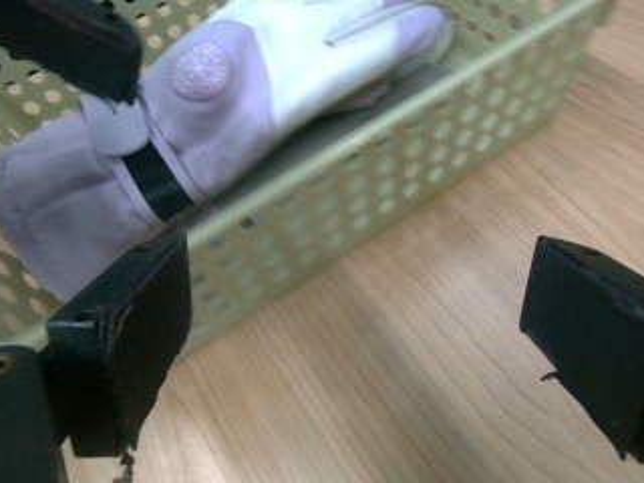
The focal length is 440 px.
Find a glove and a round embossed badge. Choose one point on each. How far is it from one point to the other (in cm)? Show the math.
Glove: at (123, 164), depth ≈ 18.8 cm
Round embossed badge: at (202, 65), depth ≈ 20.4 cm
Offset in the image plane ≈ 5.7 cm
Depth offset = 20.4 - 18.8 = 1.6 cm
Total distance = √(offset in the image plane² + depth offset²) = √(5.7² + 1.6²) = 5.9 cm
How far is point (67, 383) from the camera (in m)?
0.062
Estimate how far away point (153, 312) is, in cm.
7.4
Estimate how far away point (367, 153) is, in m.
0.169
